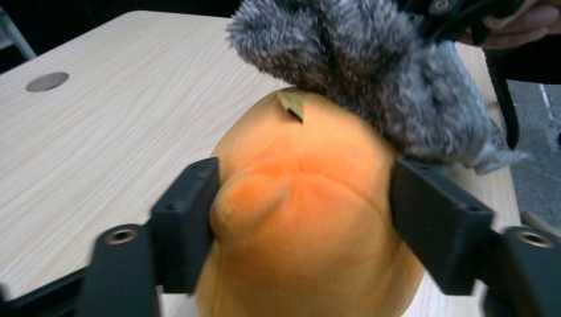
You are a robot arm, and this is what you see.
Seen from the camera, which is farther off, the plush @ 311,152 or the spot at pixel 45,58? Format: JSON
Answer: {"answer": "spot at pixel 45,58"}
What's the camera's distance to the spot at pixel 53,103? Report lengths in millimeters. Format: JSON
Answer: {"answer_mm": 333}
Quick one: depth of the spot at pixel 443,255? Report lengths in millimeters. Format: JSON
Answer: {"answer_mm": 71}
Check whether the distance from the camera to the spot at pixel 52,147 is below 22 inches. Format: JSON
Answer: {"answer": true}
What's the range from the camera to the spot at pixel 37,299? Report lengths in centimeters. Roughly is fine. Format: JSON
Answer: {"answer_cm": 6}
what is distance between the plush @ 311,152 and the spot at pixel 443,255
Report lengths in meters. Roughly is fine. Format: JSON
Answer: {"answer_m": 0.04}
